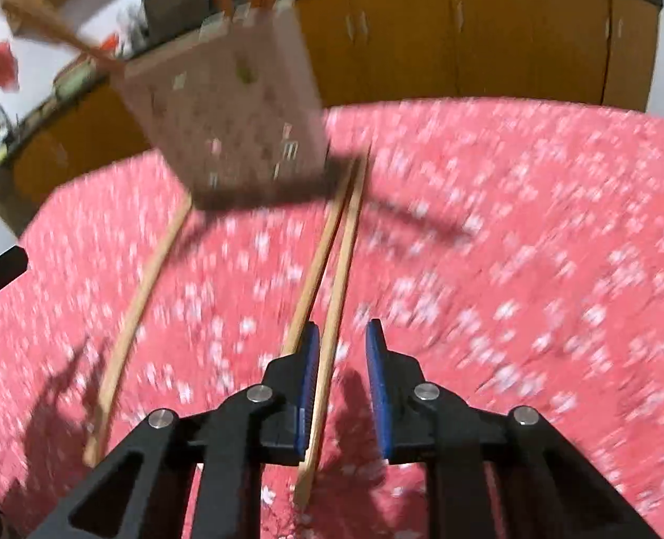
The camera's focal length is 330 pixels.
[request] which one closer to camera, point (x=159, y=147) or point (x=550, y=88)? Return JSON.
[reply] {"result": "point (x=159, y=147)"}
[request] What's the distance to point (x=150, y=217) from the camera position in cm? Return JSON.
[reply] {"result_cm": 29.7}
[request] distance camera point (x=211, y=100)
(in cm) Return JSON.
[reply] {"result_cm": 18.1}
